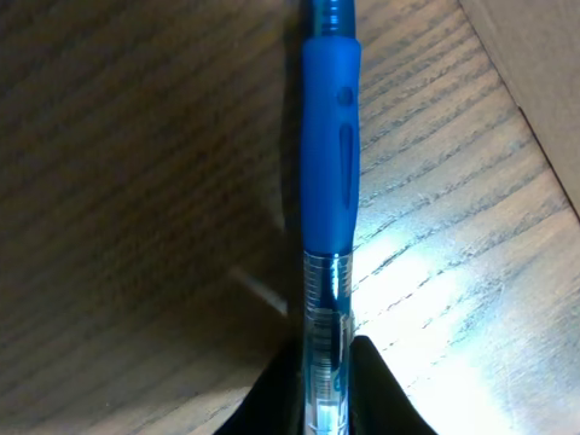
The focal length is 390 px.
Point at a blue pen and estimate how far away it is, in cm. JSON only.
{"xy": [332, 47], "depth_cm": 7.1}
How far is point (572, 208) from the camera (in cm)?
10.2
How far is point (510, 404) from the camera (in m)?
0.118
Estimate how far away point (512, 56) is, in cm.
7.9
